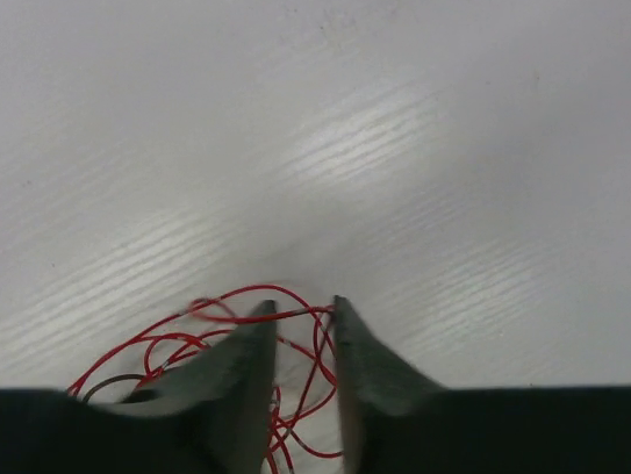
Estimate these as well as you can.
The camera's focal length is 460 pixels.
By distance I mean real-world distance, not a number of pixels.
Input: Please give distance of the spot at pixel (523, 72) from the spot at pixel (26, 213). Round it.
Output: 21 cm
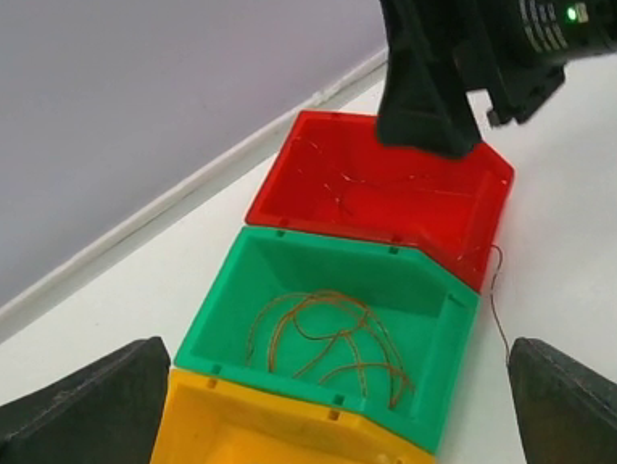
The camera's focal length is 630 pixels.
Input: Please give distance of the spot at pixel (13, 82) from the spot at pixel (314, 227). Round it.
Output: 26 cm
